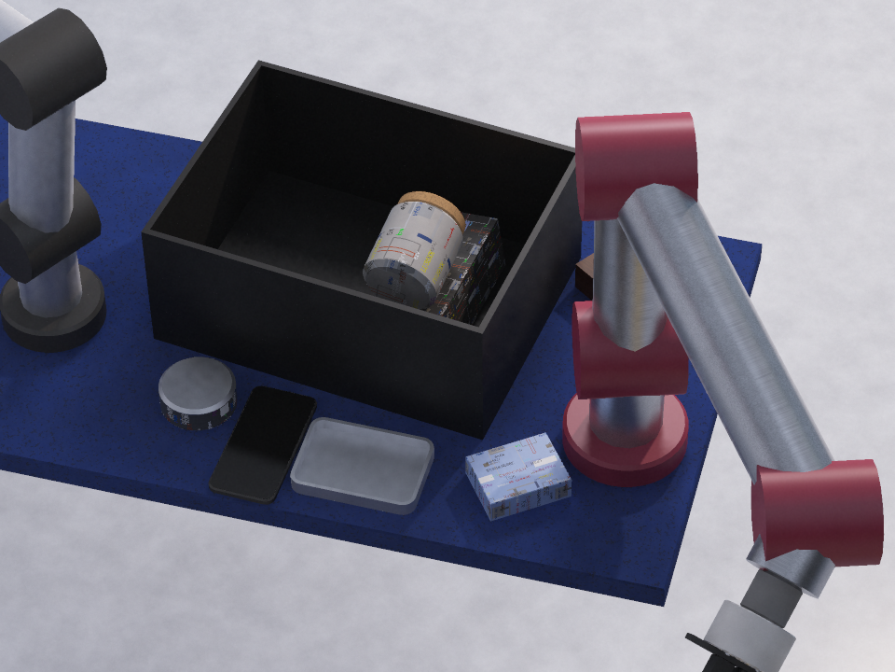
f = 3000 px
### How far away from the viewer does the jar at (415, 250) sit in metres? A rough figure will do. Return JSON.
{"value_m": 3.2}

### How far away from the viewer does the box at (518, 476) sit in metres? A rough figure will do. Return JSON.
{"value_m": 3.2}

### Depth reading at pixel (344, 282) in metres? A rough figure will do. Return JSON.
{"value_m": 3.4}

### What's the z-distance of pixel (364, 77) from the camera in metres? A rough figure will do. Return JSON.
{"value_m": 4.7}

